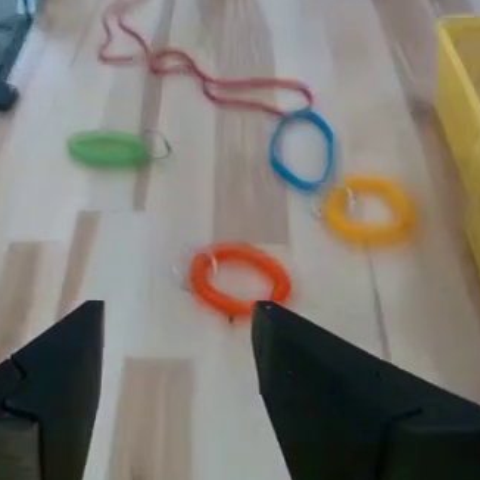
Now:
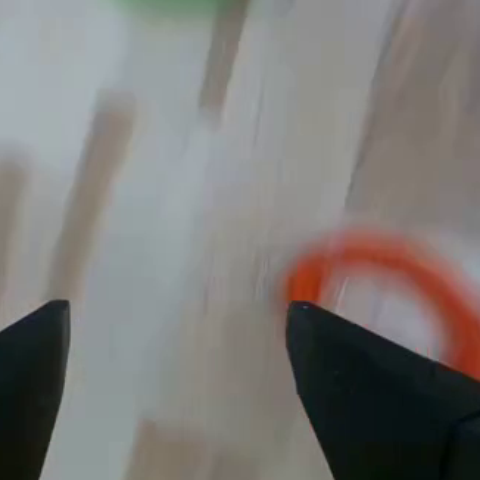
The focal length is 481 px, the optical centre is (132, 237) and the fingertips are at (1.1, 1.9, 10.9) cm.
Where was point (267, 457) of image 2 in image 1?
[197, 362]
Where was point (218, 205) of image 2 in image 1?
[150, 247]
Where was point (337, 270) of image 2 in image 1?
[214, 261]
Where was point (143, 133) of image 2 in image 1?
[105, 224]
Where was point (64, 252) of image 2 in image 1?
[67, 281]
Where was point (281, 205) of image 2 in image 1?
[182, 239]
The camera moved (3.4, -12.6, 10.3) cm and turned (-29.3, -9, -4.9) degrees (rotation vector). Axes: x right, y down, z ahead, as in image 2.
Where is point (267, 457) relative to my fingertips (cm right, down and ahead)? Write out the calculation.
In image 1: (197, 362)
Lens distortion: small
Without the rotation = (197, 362) rotated by (29.3, 9, 4.9) degrees = (277, 119)
Shift in y = 119 - 457 = -338 px
Pixels from centre = 119 - 237 = -118 px
Depth = (focal length * move down - pixels from centre * move ahead) / shift = (481 * (-12.6) - (-118) * 10.3) / (-338) = (-6060.6 - (-1215.4)) / (-338) = -4845.2 / (-338) = 14.3 cm
Right of the camera = (x - centre x) * depth / focal length = (267 - 132) * 14.3 / 481 = 4.0 cm
Down from the camera = (y - centre y) * depth / focal length = (457 - 237) * 14.3 / 481 = 6.5 cm
From the fingertips = (right, down, depth) - fingertips = (4.0, 6.5, 14.3) - (1.1, 1.9, 10.9) = (2.9, 4.6, 3.4) cm
Is that point where the fingertips would close? no
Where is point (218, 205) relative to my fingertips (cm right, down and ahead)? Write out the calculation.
In image 1: (150, 247)
Lens distortion: small
Without the rotation = (150, 247) rotated by (29.3, 9, 4.9) degrees = (247, -17)
Shift in y = -17 - 205 = -222 px
Pixels from centre = -17 - 237 = -254 px
Depth = (focal length * move down - pixels from centre * move ahead) / shift = (481 * (-12.6) - (-254) * 10.3) / (-222) = (-6060.6 - (-2616.2)) / (-222) = -3444.4 / (-222) = 15.5 cm
Right of the camera = (x - centre x) * depth / focal length = (218 - 132) * 15.5 / 481 = 2.8 cm
Down from the camera = (y - centre y) * depth / focal length = (205 - 237) * 15.5 / 481 = -1.0 cm
From the fingertips = (right, down, depth) - fingertips = (2.8, -1.0, 15.5) - (1.1, 1.9, 10.9) = (1.7, -2.9, 4.6) cm
Is that point where the fingertips would close? no
